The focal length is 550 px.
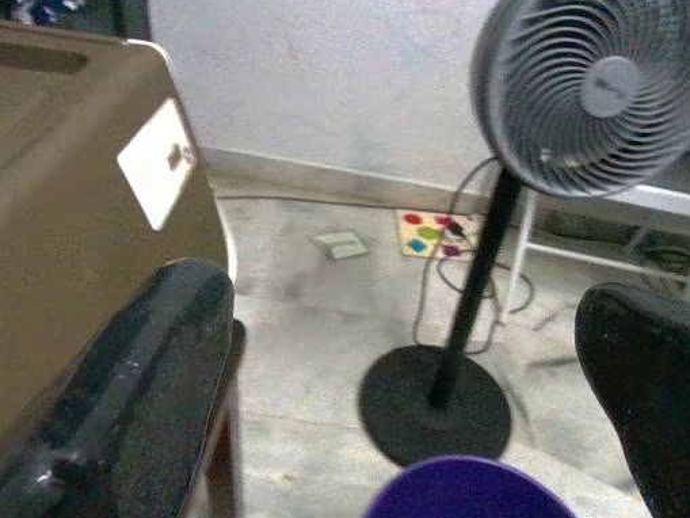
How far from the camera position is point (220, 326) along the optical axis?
0.096m

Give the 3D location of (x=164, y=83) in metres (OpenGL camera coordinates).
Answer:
(-0.121, 0.118, -0.378)

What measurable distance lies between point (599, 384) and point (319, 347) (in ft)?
3.325

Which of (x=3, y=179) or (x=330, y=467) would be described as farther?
(x=330, y=467)

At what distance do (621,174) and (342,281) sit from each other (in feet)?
2.383

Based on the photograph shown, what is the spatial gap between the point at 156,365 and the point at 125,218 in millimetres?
263

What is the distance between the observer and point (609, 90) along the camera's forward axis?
1.821 feet

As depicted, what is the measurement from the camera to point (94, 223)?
283mm

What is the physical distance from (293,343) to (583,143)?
680mm

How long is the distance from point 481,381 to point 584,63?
0.666 metres

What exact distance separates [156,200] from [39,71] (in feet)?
0.364

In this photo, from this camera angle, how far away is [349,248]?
1.330 meters

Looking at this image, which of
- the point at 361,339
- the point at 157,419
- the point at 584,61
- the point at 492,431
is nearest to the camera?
the point at 157,419

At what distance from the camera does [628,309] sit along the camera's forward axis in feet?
0.278

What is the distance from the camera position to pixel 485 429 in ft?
3.199

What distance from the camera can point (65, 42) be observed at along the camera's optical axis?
1.203 ft

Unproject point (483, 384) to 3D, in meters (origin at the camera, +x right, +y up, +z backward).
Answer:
(0.265, -0.241, -1.045)

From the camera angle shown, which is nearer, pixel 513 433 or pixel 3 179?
pixel 3 179

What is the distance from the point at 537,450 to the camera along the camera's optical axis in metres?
0.978

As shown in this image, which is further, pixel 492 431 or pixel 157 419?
pixel 492 431

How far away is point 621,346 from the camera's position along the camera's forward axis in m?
0.086

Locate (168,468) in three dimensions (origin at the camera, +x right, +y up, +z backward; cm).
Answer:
(-2.4, -2.8, -7.5)

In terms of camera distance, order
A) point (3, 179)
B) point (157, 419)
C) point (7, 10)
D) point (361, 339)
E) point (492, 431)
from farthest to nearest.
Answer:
1. point (361, 339)
2. point (492, 431)
3. point (7, 10)
4. point (3, 179)
5. point (157, 419)
